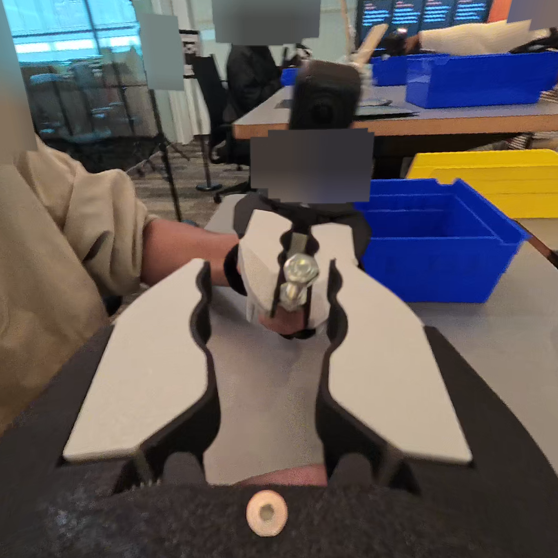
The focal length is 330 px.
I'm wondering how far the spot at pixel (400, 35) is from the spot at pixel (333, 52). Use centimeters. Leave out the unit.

330.2

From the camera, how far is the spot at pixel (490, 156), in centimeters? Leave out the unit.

66.2

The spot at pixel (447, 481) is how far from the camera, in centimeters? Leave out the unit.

5.7

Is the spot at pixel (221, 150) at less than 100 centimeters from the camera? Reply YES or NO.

NO

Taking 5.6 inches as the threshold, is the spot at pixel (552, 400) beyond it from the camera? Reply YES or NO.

YES

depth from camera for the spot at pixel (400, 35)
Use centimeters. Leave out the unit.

143.9

